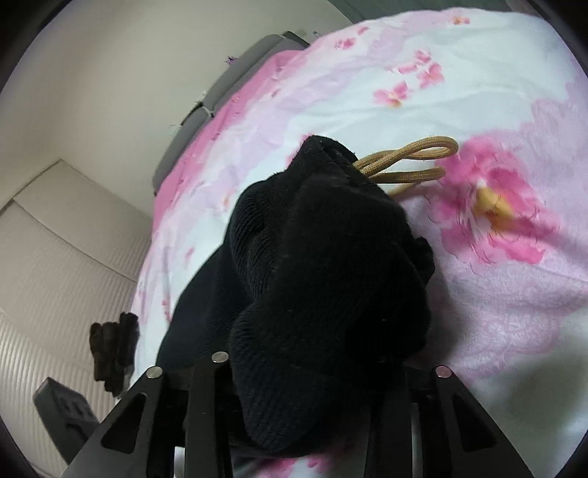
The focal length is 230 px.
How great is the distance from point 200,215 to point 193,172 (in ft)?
2.981

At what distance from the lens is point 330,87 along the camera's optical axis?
0.296 metres

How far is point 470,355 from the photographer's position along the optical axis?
2.77 inches

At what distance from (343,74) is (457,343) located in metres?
0.408

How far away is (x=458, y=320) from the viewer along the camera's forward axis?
84mm

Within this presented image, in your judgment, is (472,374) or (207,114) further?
(207,114)

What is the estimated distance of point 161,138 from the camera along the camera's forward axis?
1736 mm

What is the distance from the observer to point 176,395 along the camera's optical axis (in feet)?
0.210

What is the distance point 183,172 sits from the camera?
130.6cm

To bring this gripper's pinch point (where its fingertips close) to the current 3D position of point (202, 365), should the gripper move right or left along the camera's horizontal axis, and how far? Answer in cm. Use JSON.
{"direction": "left", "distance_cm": 3.7}

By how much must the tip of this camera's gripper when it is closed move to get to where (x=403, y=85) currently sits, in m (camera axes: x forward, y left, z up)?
(0.050, -0.118, 0.222)

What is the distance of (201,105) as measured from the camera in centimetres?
155.3

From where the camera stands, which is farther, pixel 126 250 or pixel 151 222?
pixel 151 222

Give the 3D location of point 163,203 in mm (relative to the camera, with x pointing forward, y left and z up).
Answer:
(1398, 960, 351)

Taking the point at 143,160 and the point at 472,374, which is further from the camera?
the point at 143,160

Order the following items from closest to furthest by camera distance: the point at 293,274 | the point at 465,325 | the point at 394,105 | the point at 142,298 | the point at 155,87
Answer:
the point at 293,274 < the point at 465,325 < the point at 394,105 < the point at 142,298 < the point at 155,87

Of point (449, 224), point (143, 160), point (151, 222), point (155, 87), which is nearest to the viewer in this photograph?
point (449, 224)

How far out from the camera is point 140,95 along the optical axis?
1.379 metres

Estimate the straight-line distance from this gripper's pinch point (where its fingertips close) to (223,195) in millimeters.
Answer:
342

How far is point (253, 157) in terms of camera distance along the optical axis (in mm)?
386

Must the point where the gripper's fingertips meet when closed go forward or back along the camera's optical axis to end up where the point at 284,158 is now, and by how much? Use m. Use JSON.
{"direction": "forward", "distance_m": 0.177}

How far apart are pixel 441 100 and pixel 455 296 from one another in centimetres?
16.0

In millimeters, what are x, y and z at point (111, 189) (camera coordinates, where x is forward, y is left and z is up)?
(1866, 2114, 722)

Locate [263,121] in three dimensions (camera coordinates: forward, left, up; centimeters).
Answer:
(40.9, 6.9, 27.0)

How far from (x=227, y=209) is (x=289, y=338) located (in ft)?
1.126

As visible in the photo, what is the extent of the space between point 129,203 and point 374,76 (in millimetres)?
2765

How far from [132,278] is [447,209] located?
2.157 m
